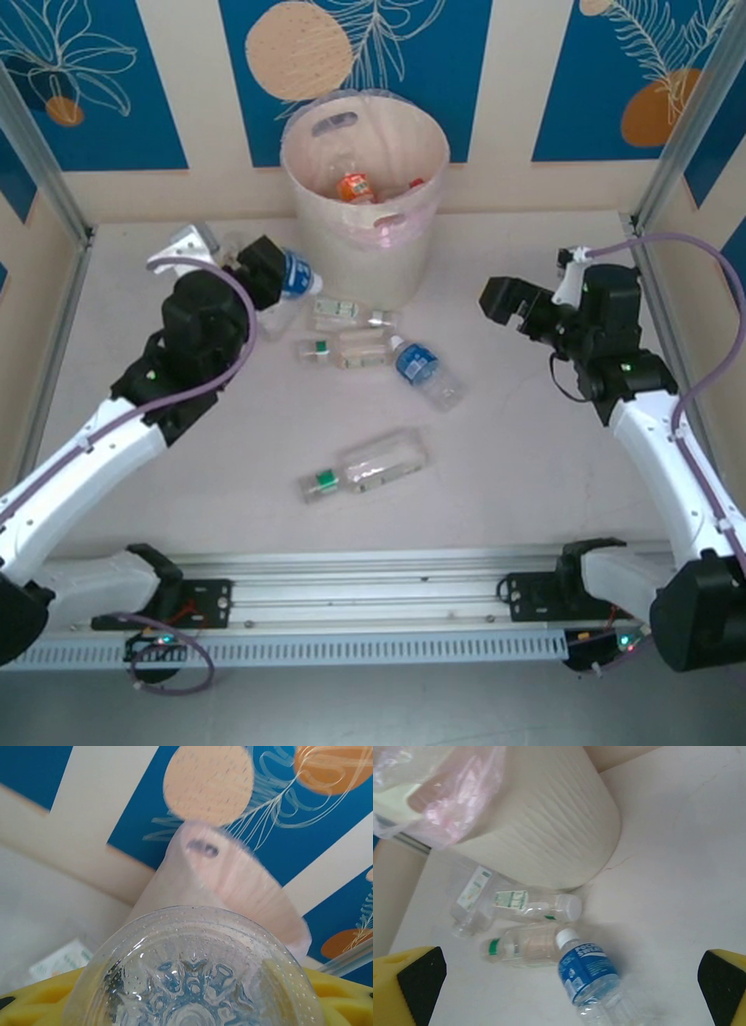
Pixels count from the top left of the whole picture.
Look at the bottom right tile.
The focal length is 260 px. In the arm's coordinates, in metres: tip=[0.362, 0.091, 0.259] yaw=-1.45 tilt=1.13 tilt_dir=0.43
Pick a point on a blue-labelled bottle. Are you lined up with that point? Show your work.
Blue-labelled bottle: pixel (589, 973)
Where the gripper would land if lowered vertically: (700, 1008)
Error right in the image ≈ -0.099 m
Error up in the image ≈ 0.034 m
Image right, in the arm's axes = (cos(yaw), sin(yaw)) = (cos(-1.45), sin(-1.45)) = (0.121, -0.993)
Image up, in the arm's axes = (-sin(yaw), cos(yaw)) = (0.993, 0.121)
Move = error right * image right + error up * image up = -0.099 * (0.121, -0.993) + 0.034 * (0.993, 0.121) = (0.022, 0.102) m
New position = tip + move = (0.362, 0.091) + (0.022, 0.102) = (0.384, 0.193) m
Distance to move = sqrt(0.022^2 + 0.102^2) = 0.104 m
Lined up (within 0.02 m)? 0.104 >= 0.02, so no
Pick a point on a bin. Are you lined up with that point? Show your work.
Bin: pixel (537, 807)
Where the gripper would land if lowered vertically: (700, 1008)
Error right in the image ≈ -0.090 m
Error up in the image ≈ 0.185 m
Image right, in the arm's axes = (cos(yaw), sin(yaw)) = (cos(-1.45), sin(-1.45)) = (0.121, -0.993)
Image up, in the arm's axes = (-sin(yaw), cos(yaw)) = (0.993, 0.121)
Move = error right * image right + error up * image up = -0.090 * (0.121, -0.993) + 0.185 * (0.993, 0.121) = (0.173, 0.112) m
New position = tip + move = (0.362, 0.091) + (0.173, 0.112) = (0.535, 0.203) m
Distance to move = sqrt(0.173^2 + 0.112^2) = 0.206 m
Lined up (within 0.02 m)? 0.206 >= 0.02, so no
